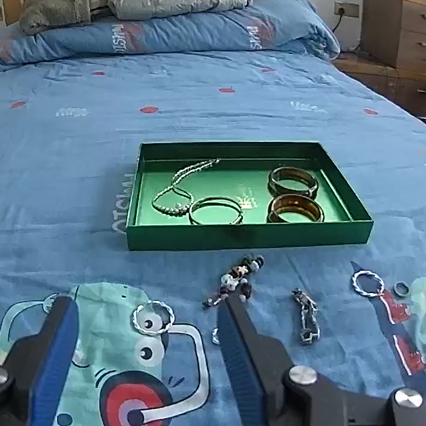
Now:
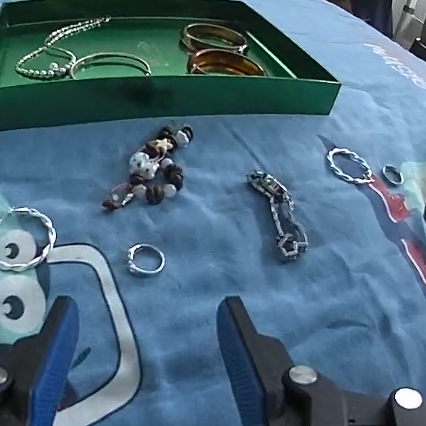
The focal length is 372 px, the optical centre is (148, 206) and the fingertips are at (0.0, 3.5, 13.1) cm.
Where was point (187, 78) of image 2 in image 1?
[264, 225]
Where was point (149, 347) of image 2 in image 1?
[215, 381]
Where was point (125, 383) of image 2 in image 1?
[199, 397]
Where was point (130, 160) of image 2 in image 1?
[221, 278]
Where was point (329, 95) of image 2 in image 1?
[364, 230]
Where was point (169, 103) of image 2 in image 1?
[252, 239]
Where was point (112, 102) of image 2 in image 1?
[215, 237]
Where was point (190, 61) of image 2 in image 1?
[270, 205]
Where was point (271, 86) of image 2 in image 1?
[322, 228]
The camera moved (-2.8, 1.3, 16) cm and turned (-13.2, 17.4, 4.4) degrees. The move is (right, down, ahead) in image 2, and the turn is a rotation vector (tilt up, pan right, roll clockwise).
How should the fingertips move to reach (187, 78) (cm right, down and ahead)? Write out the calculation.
In image 1: (264, 225)
Lens distortion: too large to triangulate
Depth ~ 25.1 cm
Right of the camera ~ 2.7 cm
Down from the camera ~ -9.1 cm
Offset = (right, down, depth) - fingertips = (2.7, -9.1, 25.1) - (0.0, 3.5, 13.1) = (2.7, -12.6, 12.0) cm
Between the fingers? no
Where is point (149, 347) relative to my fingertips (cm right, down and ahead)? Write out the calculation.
In image 1: (215, 381)
Lens distortion: too large to triangulate
Depth ~ 16.5 cm
Right of the camera ~ 0.0 cm
Down from the camera ~ 6.6 cm
Offset = (right, down, depth) - fingertips = (0.0, 6.6, 16.5) - (0.0, 3.5, 13.1) = (0.0, 3.1, 3.4) cm
Between the fingers? no
